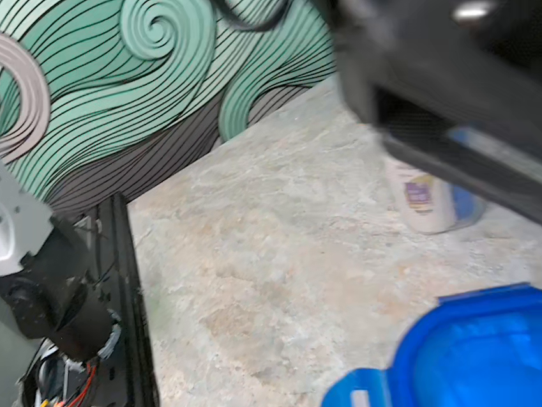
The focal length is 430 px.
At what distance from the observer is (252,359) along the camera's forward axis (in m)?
0.380

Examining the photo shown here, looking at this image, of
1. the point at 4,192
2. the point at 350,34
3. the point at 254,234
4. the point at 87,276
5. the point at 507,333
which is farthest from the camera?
the point at 254,234

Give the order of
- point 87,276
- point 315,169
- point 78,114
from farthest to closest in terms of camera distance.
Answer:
point 78,114, point 315,169, point 87,276

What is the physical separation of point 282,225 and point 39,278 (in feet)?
0.870

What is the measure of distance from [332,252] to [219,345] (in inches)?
5.47

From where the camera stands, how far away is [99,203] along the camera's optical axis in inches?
27.86

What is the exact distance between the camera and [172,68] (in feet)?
2.185

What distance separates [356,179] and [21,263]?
361 mm

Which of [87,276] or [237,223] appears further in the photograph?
[237,223]

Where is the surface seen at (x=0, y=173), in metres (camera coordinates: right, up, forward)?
(-0.224, 0.024, 0.323)

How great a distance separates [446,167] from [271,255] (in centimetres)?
32.2

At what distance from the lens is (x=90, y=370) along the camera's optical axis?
1.356 feet

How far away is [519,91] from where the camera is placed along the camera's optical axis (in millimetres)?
112

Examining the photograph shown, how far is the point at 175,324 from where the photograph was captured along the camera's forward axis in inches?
17.42

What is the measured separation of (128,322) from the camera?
0.463 meters

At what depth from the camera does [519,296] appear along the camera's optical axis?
0.181 metres

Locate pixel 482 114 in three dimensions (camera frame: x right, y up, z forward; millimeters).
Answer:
(49, 20, 115)

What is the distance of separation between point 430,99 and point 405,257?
1.000 feet

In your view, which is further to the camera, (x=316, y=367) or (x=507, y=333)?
(x=316, y=367)

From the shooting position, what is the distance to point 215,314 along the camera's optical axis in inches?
17.18

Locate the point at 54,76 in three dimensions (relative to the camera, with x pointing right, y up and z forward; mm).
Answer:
(-323, 177, 599)

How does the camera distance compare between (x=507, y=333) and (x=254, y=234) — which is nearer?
(x=507, y=333)

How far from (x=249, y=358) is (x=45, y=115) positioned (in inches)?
18.80
